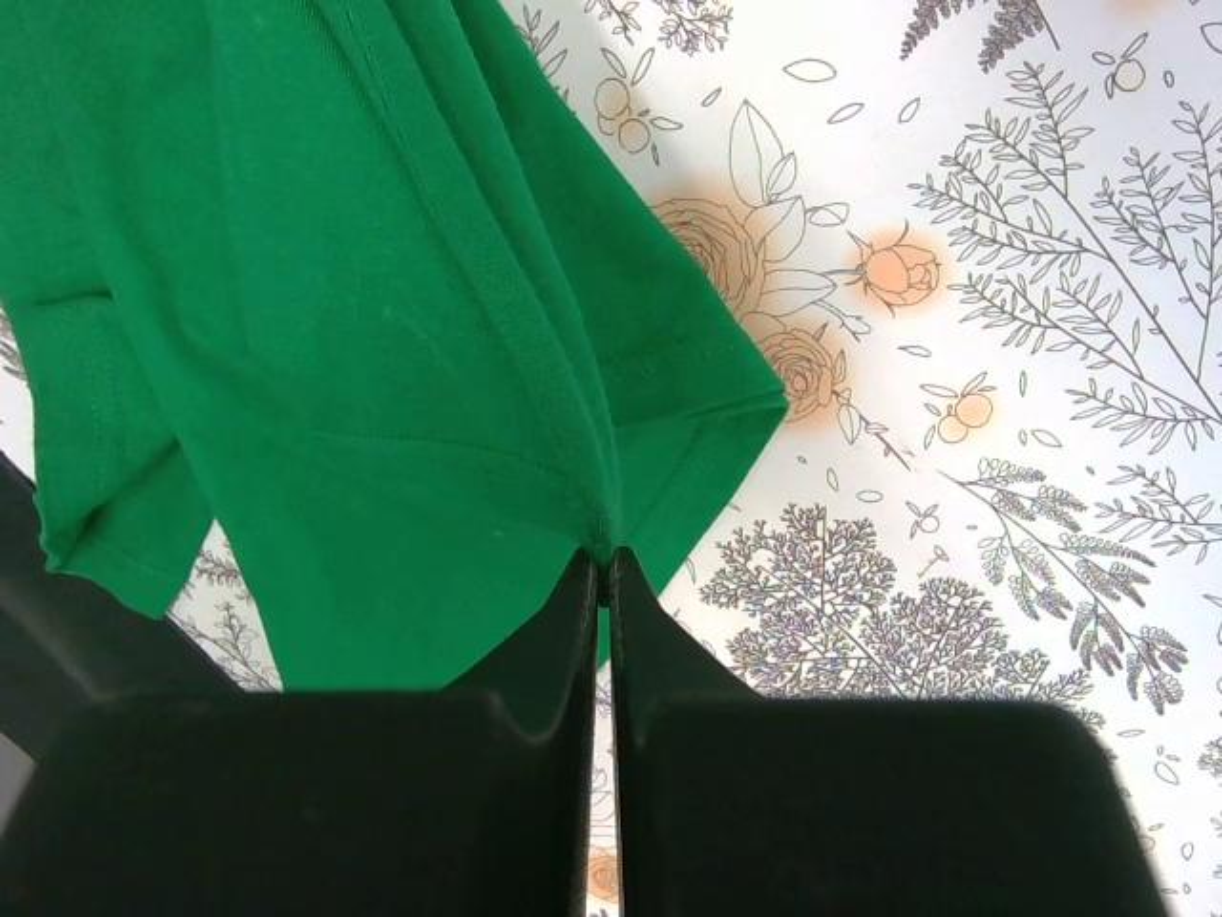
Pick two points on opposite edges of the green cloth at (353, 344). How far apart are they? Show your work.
Actual span ≈ 21.9 cm
Opposite edges: (20, 344), (749, 344)
Apparent span = 749 - 20 = 729 px
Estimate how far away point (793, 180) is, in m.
0.193
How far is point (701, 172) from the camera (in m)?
0.196
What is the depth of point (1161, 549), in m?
0.216
